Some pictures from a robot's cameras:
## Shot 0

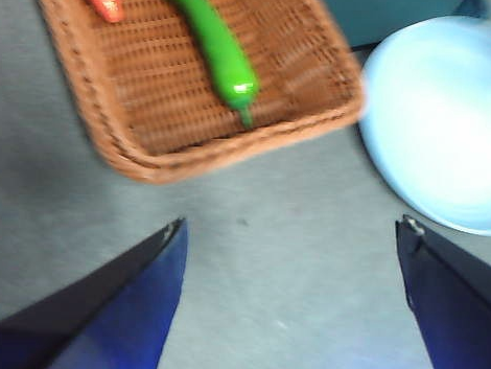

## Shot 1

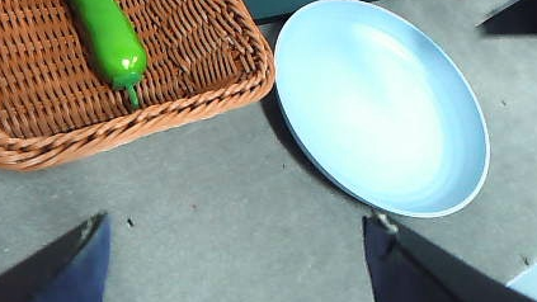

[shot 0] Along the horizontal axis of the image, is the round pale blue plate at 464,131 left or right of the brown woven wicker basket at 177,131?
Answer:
Right
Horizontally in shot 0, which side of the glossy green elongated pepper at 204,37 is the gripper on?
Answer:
Right
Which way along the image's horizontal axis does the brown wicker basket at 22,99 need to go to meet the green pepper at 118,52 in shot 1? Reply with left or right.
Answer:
Right
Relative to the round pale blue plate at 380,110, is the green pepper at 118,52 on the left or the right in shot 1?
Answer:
Left
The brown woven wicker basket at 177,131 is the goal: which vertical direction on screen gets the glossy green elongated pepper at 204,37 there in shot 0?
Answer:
Down
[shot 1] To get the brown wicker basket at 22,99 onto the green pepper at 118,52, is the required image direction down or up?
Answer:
Up
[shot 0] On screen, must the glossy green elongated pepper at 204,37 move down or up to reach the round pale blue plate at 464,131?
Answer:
Down
